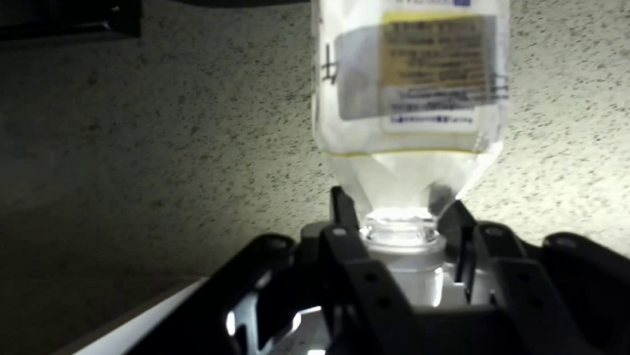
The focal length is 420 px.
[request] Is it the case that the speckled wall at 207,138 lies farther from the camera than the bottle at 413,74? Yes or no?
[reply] yes
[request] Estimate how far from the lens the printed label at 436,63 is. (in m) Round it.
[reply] 0.13
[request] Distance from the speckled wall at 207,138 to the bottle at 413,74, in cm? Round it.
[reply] 36
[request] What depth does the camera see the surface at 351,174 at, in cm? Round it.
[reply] 15
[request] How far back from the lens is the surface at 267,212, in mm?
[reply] 455
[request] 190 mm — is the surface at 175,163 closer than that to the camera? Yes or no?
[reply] no
